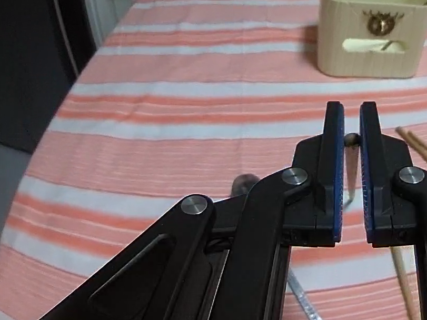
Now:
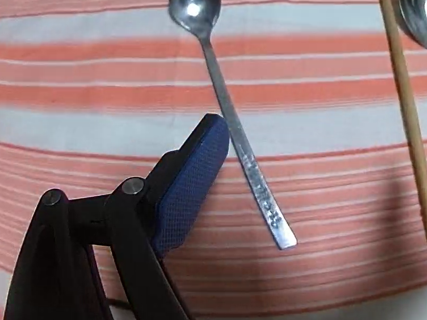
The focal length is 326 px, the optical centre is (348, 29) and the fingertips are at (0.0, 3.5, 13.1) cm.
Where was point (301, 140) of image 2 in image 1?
[332, 280]
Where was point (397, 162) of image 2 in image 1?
[393, 287]
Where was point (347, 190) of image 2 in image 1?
[362, 305]
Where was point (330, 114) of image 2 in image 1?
[349, 263]
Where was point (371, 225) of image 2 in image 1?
out of view
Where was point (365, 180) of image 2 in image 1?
[373, 299]
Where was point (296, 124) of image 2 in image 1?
[328, 271]
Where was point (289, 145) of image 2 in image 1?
[325, 282]
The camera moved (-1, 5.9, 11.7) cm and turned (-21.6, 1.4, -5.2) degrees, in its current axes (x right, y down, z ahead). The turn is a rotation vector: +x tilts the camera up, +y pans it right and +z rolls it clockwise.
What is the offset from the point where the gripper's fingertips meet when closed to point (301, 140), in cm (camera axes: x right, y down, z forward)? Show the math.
Match in image 1: (332, 280)
Lens distortion: too large to triangulate
Depth by eye ~ 16.2 cm
Right of the camera ~ -2.5 cm
Down from the camera ~ 5.8 cm
Offset = (right, down, depth) - fingertips = (-2.5, 5.8, 16.2) - (0.0, 3.5, 13.1) = (-2.5, 2.3, 3.1) cm
Between the fingers? no
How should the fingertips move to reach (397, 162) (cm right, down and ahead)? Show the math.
Match in image 1: (393, 287)
Lens distortion: too large to triangulate
Depth by eye ~ 16.3 cm
Right of the camera ~ 2.7 cm
Down from the camera ~ 7.2 cm
Offset = (right, down, depth) - fingertips = (2.7, 7.2, 16.3) - (0.0, 3.5, 13.1) = (2.7, 3.7, 3.2) cm
Between the fingers? no
